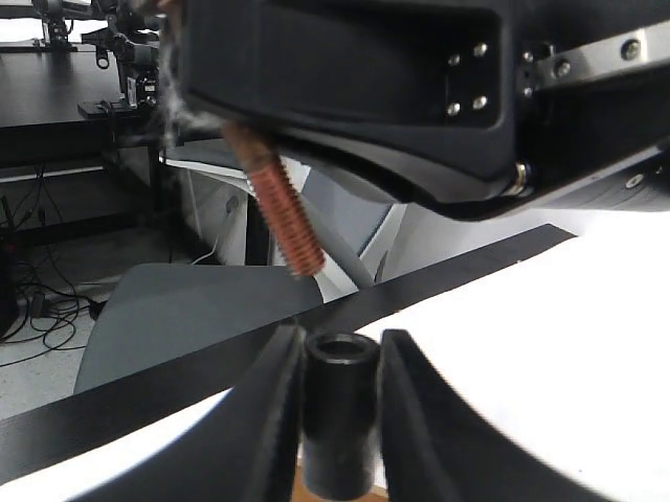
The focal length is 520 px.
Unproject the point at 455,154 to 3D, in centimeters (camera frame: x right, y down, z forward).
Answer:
(2.5, -1.6, 10.9)

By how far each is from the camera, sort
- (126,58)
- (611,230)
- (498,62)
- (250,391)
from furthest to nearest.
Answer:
(126,58) > (611,230) > (498,62) > (250,391)

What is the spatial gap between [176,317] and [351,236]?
14.59 inches

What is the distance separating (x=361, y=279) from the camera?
1.926ft

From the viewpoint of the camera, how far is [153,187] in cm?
179.8

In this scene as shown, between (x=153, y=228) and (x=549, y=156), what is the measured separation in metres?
1.859

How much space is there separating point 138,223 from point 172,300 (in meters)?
0.933

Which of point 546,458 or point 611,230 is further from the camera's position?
point 611,230

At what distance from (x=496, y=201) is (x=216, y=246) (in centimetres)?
162.2

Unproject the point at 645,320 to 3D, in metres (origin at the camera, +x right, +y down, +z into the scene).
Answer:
(0.332, 0.099, 0.559)

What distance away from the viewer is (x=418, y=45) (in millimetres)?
114

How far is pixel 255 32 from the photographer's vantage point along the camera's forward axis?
0.100m

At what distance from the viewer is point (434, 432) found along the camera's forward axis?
0.076 m

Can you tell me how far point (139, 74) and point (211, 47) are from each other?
105.2 cm

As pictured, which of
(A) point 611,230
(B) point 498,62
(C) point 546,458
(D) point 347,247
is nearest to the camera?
(B) point 498,62

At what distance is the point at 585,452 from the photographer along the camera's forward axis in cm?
39.3

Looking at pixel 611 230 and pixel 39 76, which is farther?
pixel 39 76

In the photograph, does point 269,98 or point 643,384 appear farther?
point 643,384

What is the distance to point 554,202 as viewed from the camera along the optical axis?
14.0 centimetres

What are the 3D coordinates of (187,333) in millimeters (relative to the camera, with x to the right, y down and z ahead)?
(-248, 176, 870)

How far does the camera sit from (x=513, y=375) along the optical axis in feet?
1.518

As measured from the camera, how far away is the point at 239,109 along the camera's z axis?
0.099 m

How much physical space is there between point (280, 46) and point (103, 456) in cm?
34.6
